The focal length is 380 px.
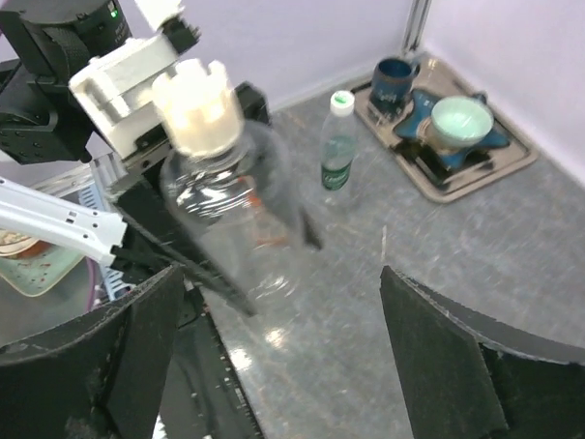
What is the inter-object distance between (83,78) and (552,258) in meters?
0.71

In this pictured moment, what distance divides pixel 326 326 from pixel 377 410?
0.14 metres

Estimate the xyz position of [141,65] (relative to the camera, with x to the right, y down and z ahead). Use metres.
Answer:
(-0.070, -0.071, 0.173)

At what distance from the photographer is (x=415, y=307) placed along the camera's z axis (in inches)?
4.46

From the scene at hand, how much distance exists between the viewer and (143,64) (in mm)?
173

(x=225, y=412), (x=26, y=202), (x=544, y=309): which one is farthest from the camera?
(x=544, y=309)

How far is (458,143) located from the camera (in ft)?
2.29

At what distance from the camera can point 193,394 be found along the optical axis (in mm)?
539

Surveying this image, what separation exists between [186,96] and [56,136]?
0.605 feet

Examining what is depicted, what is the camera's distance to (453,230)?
66.3 cm

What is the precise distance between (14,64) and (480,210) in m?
0.69

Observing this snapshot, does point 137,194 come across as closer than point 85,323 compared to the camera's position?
No

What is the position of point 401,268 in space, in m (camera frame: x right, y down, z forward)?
(0.181, 0.081, 0.629)

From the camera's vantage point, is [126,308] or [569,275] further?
[569,275]

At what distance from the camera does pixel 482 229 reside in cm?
66.2

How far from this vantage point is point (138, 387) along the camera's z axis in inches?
4.14

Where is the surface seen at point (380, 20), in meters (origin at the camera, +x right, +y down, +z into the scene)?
(0.202, -0.457, 0.869)

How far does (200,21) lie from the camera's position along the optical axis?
0.66 meters

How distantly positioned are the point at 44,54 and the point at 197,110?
15.6cm

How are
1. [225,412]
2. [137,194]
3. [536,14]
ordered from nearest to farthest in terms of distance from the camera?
[137,194]
[225,412]
[536,14]

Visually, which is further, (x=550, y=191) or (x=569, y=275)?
(x=550, y=191)

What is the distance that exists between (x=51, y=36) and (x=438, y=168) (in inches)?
25.85

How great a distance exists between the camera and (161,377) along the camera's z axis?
0.13 metres
